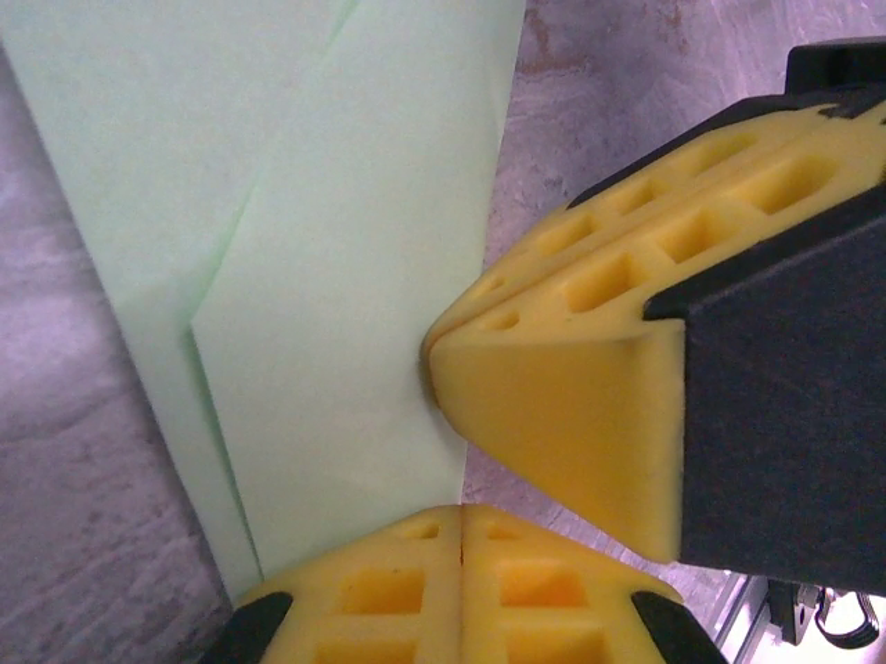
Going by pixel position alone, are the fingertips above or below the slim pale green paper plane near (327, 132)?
Below.
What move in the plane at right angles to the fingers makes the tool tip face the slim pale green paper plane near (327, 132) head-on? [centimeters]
Left 2cm; up 7cm.
